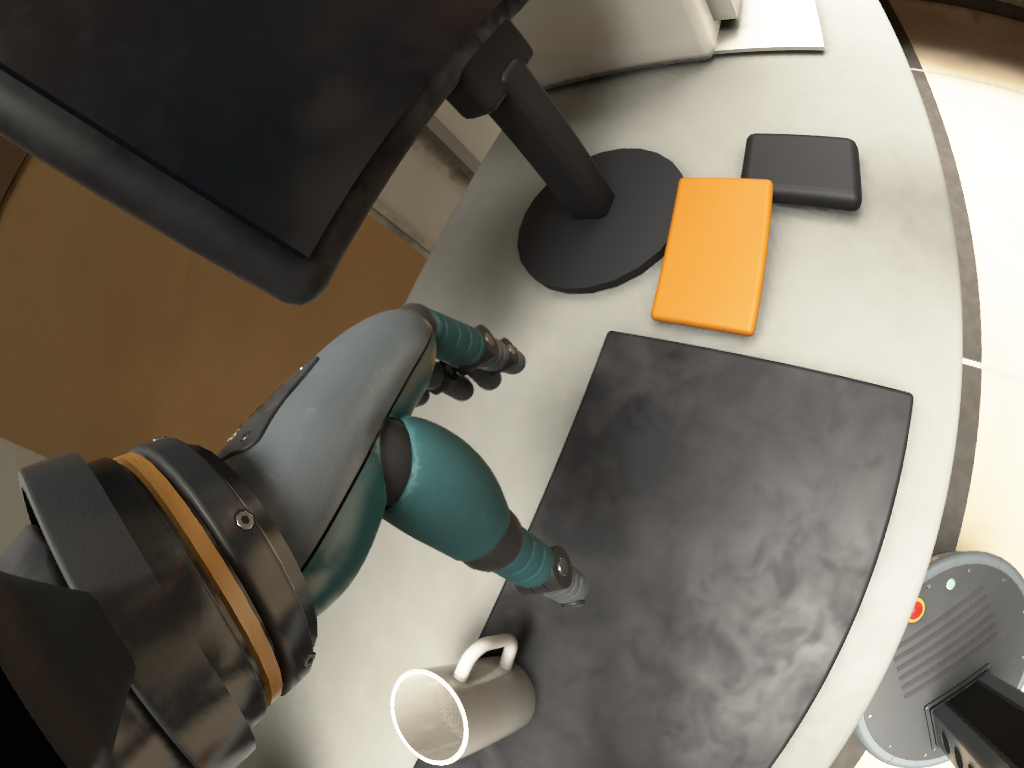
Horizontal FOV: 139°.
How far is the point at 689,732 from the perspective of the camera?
0.21 m

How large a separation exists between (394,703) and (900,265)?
0.56m

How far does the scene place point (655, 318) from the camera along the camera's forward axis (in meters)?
0.37

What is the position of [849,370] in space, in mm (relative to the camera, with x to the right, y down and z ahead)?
(265, -11, 259)

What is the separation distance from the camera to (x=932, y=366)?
21.3 cm

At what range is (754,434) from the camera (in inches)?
10.97

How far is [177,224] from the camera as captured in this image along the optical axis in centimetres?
16.2

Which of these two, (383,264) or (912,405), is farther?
(383,264)

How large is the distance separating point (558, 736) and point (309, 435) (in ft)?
1.14

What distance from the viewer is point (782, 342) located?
301 mm

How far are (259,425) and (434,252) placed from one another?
606mm

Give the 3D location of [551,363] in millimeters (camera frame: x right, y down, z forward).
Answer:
(40, -21, 432)

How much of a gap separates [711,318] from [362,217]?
0.937 ft

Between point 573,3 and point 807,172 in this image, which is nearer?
point 807,172

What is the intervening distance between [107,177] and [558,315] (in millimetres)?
413

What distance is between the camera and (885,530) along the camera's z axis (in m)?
0.20

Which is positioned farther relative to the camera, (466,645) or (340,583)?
(466,645)

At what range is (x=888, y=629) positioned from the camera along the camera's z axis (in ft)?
0.57

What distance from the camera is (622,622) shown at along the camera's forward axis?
28.2 cm

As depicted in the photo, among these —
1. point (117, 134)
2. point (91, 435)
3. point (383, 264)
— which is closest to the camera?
point (117, 134)

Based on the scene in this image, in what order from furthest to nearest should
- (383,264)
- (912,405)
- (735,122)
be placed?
(383,264), (735,122), (912,405)

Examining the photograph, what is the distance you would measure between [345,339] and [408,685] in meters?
0.30

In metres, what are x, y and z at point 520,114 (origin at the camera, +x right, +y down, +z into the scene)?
(0.008, -0.239, 0.323)
